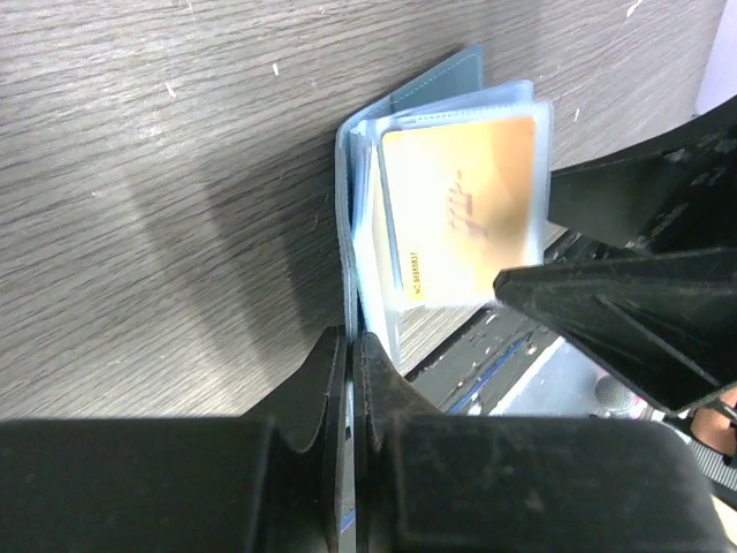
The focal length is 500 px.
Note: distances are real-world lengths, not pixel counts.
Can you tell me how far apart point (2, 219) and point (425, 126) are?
130mm

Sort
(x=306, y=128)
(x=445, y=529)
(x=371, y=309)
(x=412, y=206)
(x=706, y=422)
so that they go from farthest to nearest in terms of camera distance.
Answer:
(x=706, y=422)
(x=412, y=206)
(x=306, y=128)
(x=371, y=309)
(x=445, y=529)

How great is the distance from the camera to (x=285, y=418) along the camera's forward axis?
0.082m

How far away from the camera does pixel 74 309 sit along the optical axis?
0.128 meters

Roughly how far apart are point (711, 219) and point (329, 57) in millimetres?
173

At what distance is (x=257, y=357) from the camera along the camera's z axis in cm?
18.5

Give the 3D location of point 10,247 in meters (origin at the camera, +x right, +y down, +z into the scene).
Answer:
(-0.083, -0.007, 0.112)

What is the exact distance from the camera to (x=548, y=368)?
1.584 ft

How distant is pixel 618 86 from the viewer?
37.4 centimetres

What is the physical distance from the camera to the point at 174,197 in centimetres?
13.8

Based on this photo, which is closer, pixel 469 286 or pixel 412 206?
pixel 412 206

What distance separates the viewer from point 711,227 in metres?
0.212

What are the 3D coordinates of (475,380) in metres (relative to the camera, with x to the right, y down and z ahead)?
(0.076, 0.074, 0.357)

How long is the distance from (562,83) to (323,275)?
0.672ft

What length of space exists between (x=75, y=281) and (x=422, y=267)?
5.17 inches

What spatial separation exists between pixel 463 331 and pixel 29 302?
0.247 m

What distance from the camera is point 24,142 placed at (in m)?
0.107

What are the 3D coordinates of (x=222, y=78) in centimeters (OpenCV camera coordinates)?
(-4.1, -5.5, 13.7)

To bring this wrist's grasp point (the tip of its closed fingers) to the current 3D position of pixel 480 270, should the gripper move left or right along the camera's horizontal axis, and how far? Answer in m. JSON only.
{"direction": "right", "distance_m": 0.055}

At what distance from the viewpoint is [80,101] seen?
11.3cm

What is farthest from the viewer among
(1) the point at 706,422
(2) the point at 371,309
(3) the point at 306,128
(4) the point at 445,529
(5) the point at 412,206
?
(1) the point at 706,422

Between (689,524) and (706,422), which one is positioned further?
(706,422)

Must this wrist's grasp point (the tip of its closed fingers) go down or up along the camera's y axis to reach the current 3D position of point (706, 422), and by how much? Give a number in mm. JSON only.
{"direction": "down", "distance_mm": 345}

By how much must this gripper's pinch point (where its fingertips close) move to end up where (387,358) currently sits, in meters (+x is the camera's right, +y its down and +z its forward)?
(0.011, 0.001, -0.031)

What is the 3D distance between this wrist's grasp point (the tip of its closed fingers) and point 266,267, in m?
0.043

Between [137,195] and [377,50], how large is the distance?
9.9 centimetres

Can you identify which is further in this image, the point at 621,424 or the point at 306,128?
the point at 306,128
